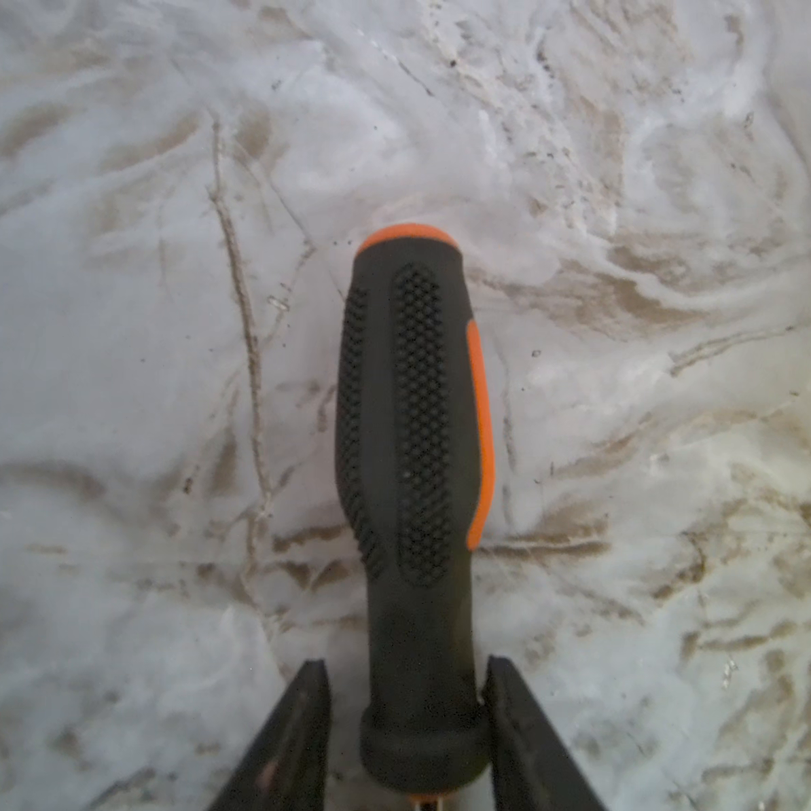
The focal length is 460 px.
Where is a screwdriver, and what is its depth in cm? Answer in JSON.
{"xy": [413, 426], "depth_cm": 8.0}
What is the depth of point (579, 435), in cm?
11.6
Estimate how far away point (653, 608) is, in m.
0.111
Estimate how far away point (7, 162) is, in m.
0.109
